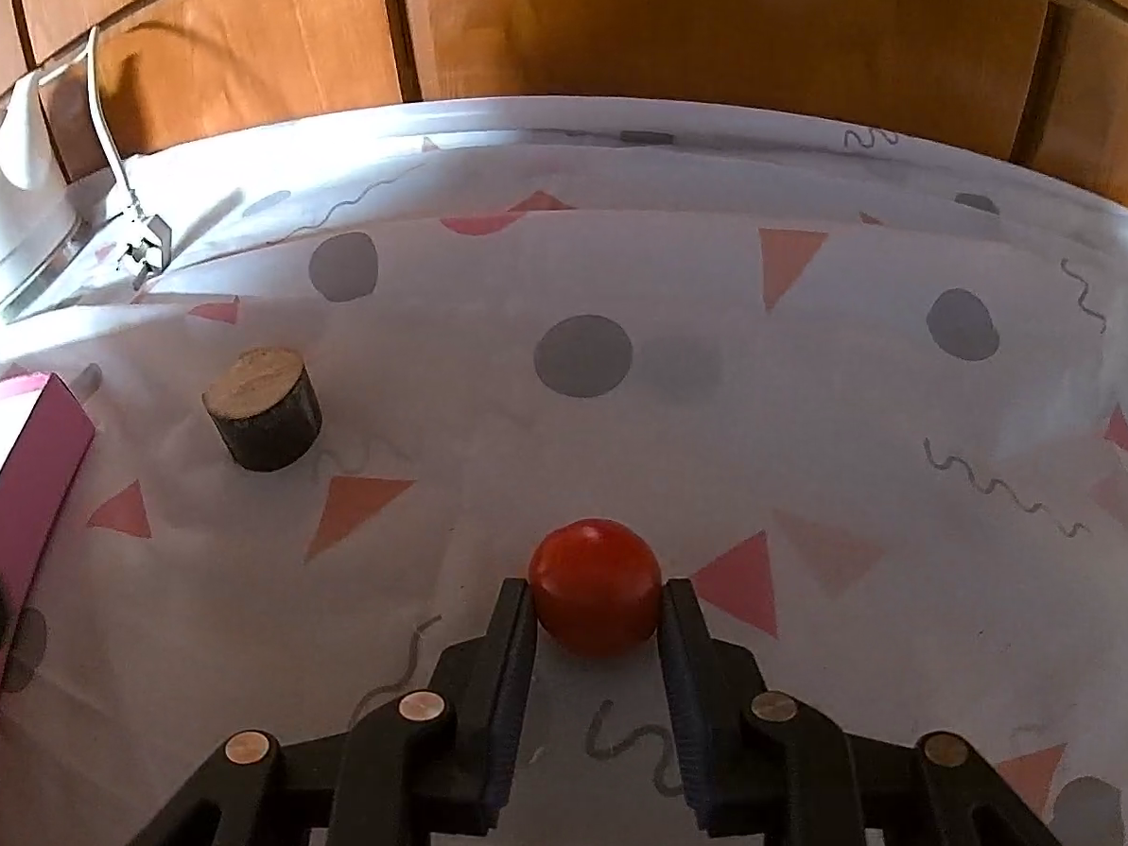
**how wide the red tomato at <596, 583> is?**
Roughly 1.0 inches.

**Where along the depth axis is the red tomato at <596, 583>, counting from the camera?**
Around 4.3 inches.

